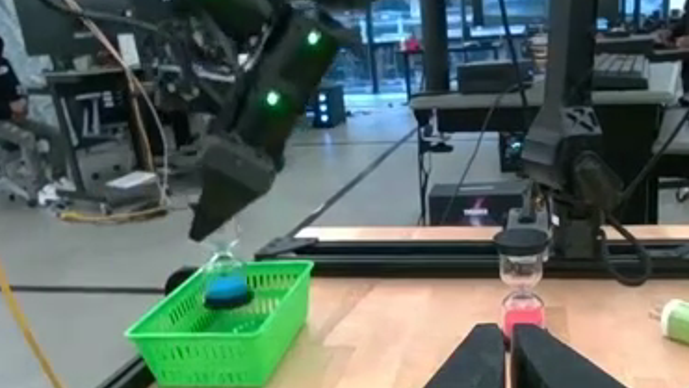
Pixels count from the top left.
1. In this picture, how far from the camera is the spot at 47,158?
14.1 ft, roughly.
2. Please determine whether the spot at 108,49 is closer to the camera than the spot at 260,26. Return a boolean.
false
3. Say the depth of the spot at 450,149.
4.0 ft or so.
